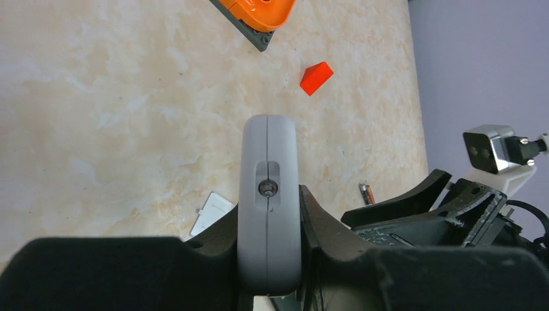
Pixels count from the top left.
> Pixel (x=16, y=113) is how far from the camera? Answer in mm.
approx. 195 mm
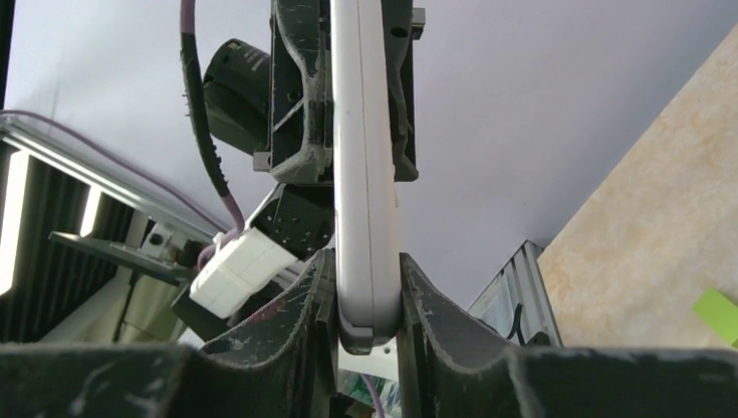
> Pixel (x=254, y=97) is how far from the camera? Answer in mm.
approx. 282 mm
